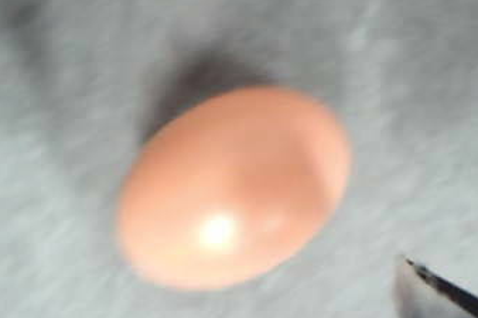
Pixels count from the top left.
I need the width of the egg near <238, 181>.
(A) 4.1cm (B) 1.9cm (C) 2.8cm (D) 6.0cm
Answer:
A
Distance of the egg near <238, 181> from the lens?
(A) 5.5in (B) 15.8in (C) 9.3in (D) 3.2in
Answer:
A
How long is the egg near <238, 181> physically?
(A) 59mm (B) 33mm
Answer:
A
